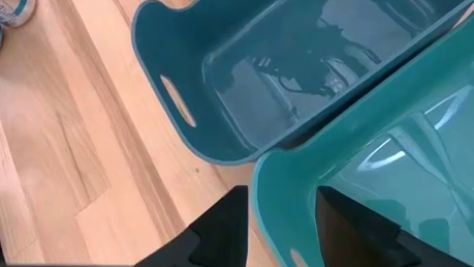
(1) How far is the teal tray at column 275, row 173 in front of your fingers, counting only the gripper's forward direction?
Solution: 8.0 cm more.
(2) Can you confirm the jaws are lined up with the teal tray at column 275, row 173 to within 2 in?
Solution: yep
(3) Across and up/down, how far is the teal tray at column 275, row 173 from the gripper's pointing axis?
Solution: It's 0.3 cm to the right and 3.2 cm down.
